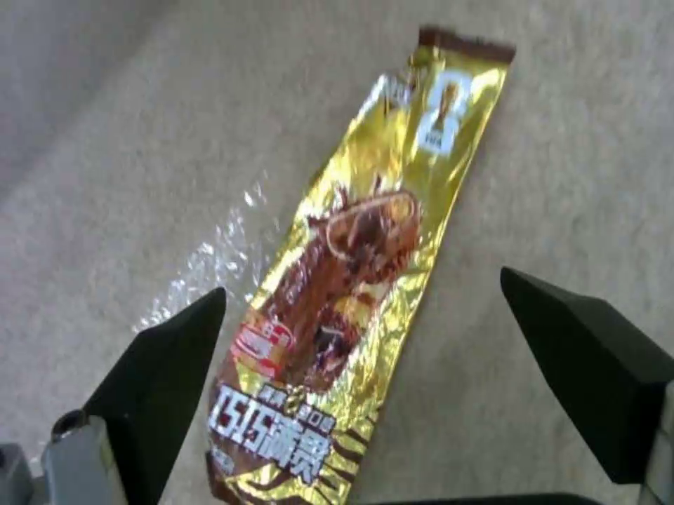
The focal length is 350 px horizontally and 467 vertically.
what is distance of the point at column 370, row 163 to the camera
(in inches) Roughly is fine. Answer in JSON.
Answer: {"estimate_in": 6}
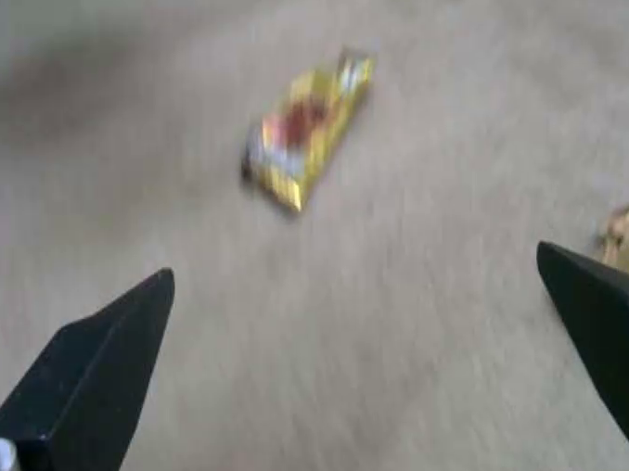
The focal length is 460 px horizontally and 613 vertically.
what is distance of the gold bar wrapper seen at column 307, row 127 to the camera
(in inches) Roughly is fine. Answer in JSON.
Answer: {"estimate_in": 19}
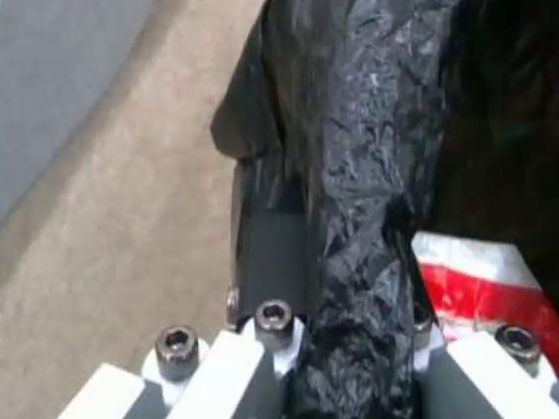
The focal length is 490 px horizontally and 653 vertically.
what is distance of the point at column 97, row 329 to the camera
(in inches) Roughly is fine. Answer in JSON.
Answer: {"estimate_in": 18}
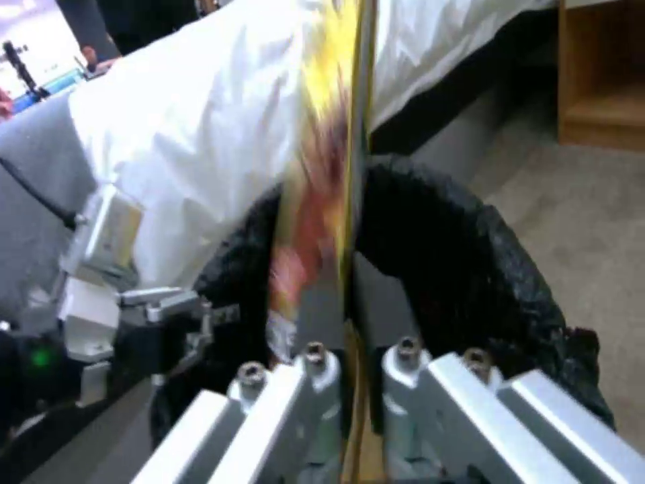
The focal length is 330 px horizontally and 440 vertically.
what is distance of the point at column 224, row 89 to the camera
(in inches) Roughly is fine. Answer in JSON.
Answer: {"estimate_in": 20}
